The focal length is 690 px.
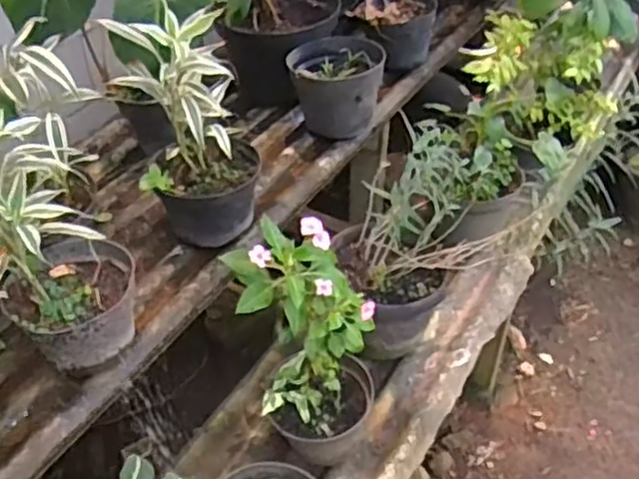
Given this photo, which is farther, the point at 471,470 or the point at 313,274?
the point at 471,470

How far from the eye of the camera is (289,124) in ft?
4.840

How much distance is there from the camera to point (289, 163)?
138.0cm

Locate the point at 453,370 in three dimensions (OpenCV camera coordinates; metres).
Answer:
(0.257, 0.252, 1.341)

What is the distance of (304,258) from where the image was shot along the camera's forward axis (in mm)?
1033

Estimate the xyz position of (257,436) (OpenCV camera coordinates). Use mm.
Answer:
(-112, 352, 1236)

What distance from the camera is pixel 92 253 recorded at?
98.6 cm

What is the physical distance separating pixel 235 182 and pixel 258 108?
415 millimetres

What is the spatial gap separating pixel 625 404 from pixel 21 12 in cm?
168.6

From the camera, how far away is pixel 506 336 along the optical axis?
6.663 feet

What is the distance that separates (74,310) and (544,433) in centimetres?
132.1

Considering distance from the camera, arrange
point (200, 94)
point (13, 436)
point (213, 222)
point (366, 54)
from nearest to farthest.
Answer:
point (13, 436) < point (200, 94) < point (213, 222) < point (366, 54)

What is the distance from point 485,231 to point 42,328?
906 mm

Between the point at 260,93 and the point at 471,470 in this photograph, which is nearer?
the point at 260,93

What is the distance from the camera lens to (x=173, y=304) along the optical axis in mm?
1075

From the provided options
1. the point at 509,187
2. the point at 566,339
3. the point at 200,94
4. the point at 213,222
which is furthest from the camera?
the point at 566,339

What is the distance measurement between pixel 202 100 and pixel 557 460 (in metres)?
1.280

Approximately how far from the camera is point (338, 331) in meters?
1.027

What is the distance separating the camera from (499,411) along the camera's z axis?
1847 millimetres

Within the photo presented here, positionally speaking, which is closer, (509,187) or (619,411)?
(509,187)

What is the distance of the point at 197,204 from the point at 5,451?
17.74 inches

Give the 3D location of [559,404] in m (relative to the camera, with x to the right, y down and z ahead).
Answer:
(0.630, 0.434, 1.846)

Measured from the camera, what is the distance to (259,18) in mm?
1480
